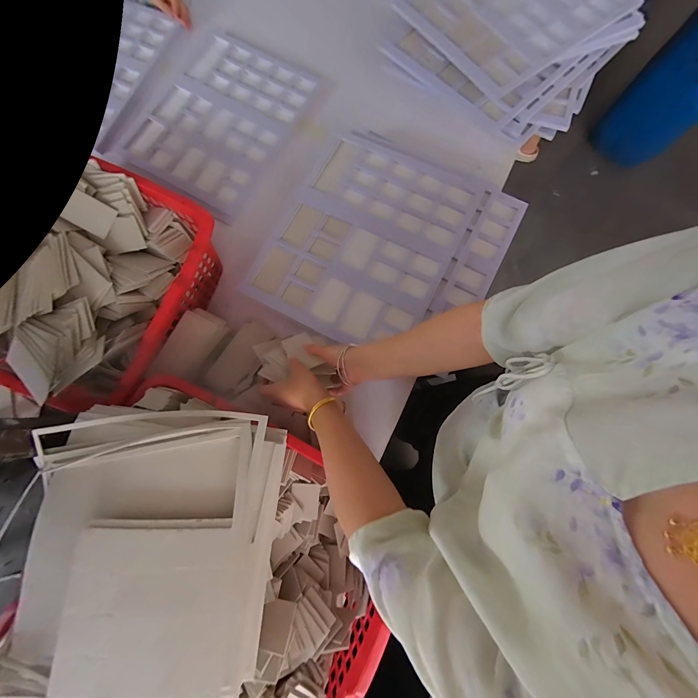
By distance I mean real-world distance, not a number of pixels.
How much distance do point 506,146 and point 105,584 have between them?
102.0 cm

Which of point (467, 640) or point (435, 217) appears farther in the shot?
point (435, 217)

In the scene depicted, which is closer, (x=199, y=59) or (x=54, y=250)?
(x=54, y=250)

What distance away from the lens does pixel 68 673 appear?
0.297 metres

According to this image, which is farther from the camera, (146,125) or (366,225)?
(146,125)

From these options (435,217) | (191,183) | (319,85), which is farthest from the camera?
(319,85)

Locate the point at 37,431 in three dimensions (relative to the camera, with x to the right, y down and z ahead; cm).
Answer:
(-37.7, 10.0, 36.9)

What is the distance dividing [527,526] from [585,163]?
197.8 cm

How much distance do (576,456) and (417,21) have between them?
92.9 cm

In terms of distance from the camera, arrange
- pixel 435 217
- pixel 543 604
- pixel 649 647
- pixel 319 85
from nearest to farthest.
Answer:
pixel 649 647
pixel 543 604
pixel 435 217
pixel 319 85

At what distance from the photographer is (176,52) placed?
2.533 ft

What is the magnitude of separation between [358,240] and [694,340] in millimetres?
525

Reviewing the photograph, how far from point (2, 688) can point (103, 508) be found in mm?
207

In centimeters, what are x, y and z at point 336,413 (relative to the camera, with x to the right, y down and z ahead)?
(-1.7, 9.2, 43.7)

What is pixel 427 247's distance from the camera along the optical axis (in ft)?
2.006

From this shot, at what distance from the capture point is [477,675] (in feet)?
0.601

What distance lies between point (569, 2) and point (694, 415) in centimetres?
100.1

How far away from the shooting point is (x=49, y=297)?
46.6 centimetres

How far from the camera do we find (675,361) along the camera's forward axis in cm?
18.2

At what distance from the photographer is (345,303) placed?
60.0 centimetres

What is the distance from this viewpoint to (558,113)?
0.700 metres

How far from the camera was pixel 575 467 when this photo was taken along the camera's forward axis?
0.630 feet

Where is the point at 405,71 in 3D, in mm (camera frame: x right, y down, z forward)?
(130, -639, 700)
